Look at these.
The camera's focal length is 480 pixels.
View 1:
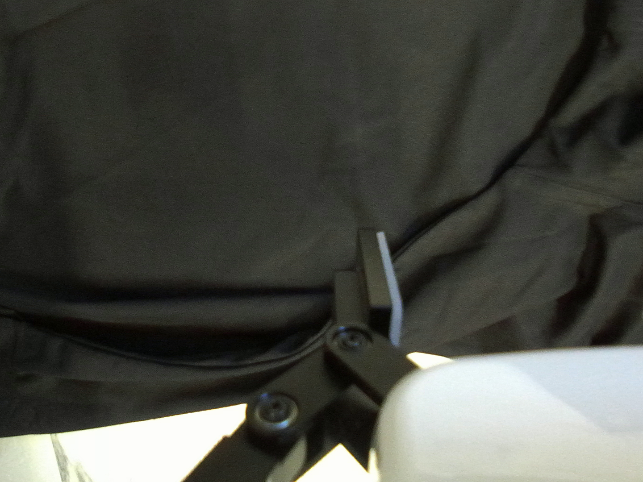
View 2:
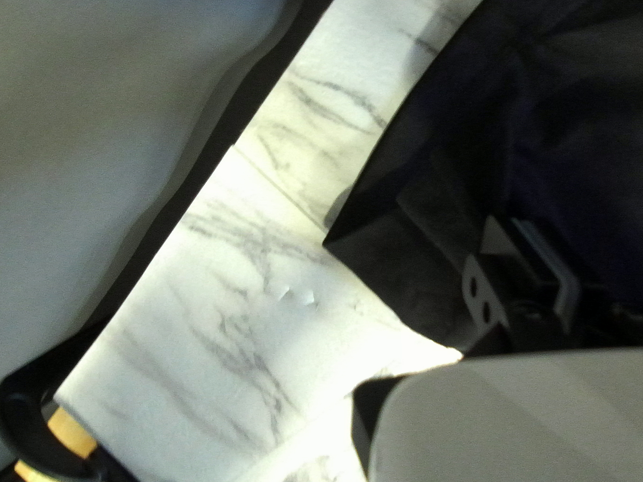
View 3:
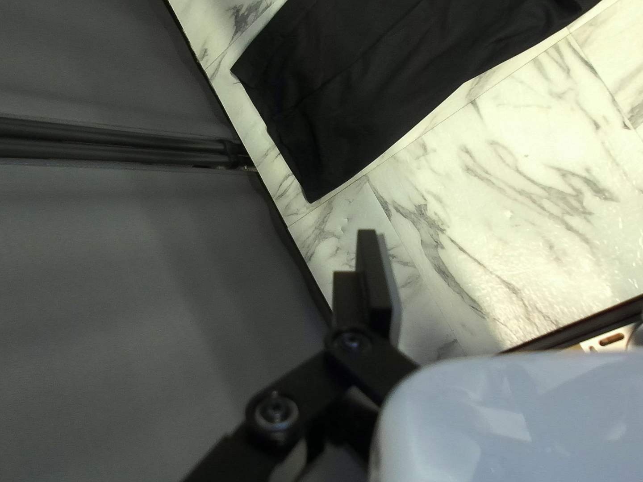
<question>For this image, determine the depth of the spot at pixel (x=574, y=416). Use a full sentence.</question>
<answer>The spot at pixel (x=574, y=416) appears at a camera distance of 6.7 cm.</answer>
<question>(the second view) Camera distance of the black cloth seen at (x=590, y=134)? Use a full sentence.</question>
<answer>The camera depth at the black cloth seen at (x=590, y=134) is 20.8 cm.</answer>
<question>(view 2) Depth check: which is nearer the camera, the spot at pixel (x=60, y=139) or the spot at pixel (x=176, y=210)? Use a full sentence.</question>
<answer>Depth-wise, of the spot at pixel (x=60, y=139) and the spot at pixel (x=176, y=210), the nearer is the spot at pixel (x=60, y=139).</answer>
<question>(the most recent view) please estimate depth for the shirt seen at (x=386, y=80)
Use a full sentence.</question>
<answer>The distance between the lens and the shirt seen at (x=386, y=80) is 67.9 cm.</answer>
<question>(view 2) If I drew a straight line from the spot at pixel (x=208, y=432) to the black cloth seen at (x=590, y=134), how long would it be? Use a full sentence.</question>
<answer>The Euclidean distance from the spot at pixel (x=208, y=432) to the black cloth seen at (x=590, y=134) measures 32.1 cm.</answer>
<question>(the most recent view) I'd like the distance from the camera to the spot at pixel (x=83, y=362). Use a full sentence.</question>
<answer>Seen from the camera, the spot at pixel (x=83, y=362) lies at a depth of 44.1 cm.</answer>
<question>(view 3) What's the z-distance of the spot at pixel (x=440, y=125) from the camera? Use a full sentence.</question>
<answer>From the lens, the spot at pixel (x=440, y=125) is about 65.6 cm away.</answer>
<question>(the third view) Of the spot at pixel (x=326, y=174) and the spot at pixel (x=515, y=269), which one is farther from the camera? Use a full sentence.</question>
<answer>Of the two, the spot at pixel (x=515, y=269) and the spot at pixel (x=326, y=174), the farther is the spot at pixel (x=326, y=174).</answer>
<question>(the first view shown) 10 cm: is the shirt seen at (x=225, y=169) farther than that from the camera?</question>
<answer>yes</answer>
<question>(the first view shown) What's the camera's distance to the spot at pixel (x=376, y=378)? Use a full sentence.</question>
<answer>The camera sees the spot at pixel (x=376, y=378) at a depth of 9.2 cm.</answer>
